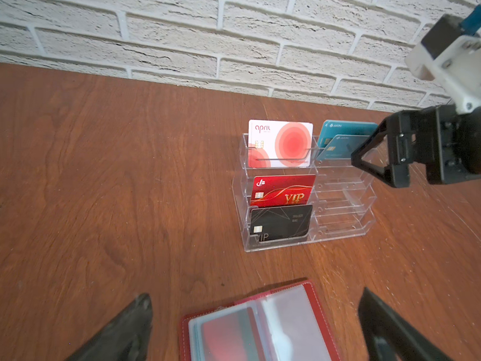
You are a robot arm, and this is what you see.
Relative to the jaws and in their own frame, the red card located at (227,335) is 0.025 m to the left, 0.122 m down and 0.055 m forward.
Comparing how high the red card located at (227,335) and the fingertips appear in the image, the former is lower.
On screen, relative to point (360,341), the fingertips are higher.
